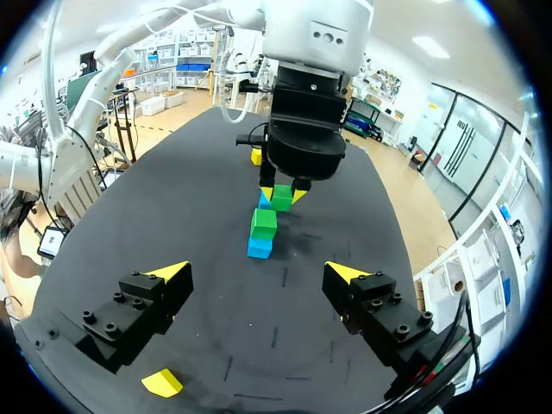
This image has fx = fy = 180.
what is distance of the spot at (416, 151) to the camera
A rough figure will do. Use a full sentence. The distance from the camera to the spot at (416, 151) is 305 centimetres.
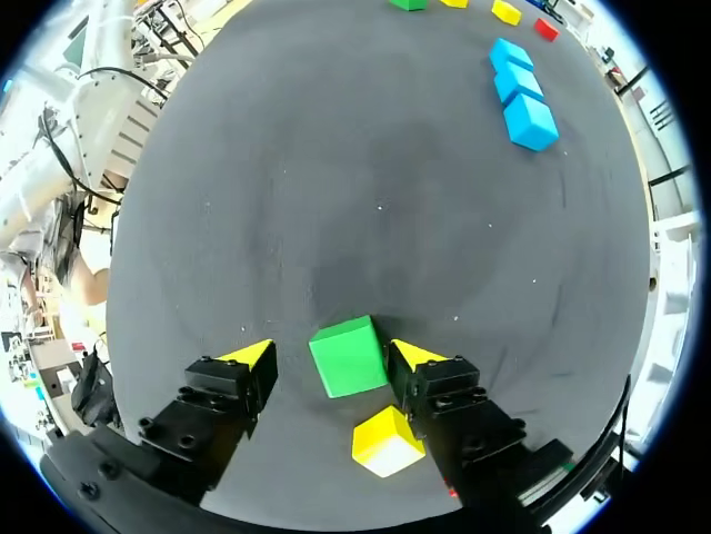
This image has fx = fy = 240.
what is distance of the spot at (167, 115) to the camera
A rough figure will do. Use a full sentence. The distance from the camera to the spot at (167, 115) is 15 centimetres.
